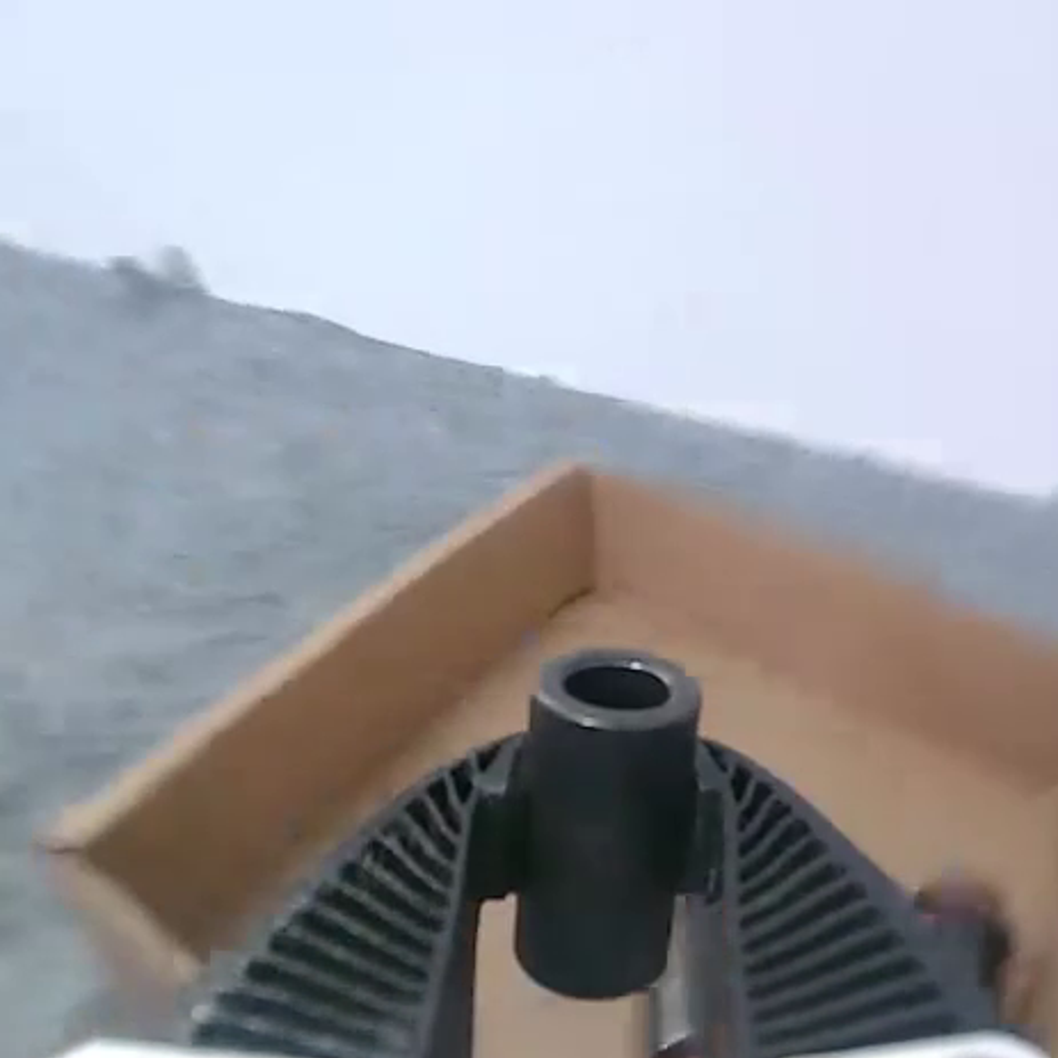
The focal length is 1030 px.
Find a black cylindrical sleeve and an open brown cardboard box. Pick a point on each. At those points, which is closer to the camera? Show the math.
Black cylindrical sleeve: pixel (611, 812), depth ≈ 10.6 cm
Open brown cardboard box: pixel (327, 718), depth ≈ 21.1 cm
Compare the depths: 10.6 < 21.1
Answer: black cylindrical sleeve
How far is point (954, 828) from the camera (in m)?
0.240
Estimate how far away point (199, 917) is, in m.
0.195
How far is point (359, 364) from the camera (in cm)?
40.3
